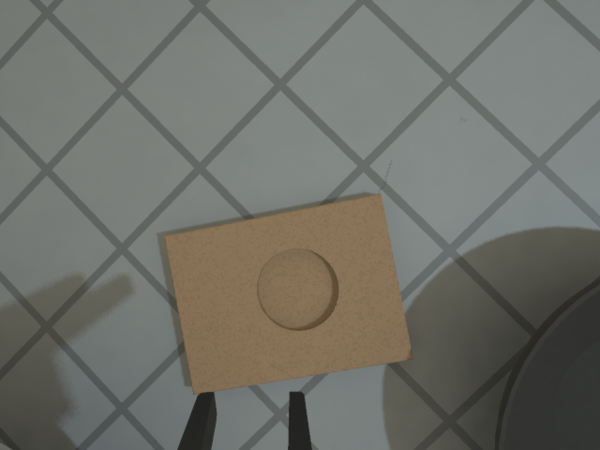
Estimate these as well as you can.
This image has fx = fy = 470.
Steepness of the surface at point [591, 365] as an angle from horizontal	0 deg
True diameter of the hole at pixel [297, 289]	3.3cm
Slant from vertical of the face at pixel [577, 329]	51 deg
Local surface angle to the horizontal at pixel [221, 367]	0 deg
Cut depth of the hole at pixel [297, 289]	0.4cm
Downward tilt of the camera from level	84 deg
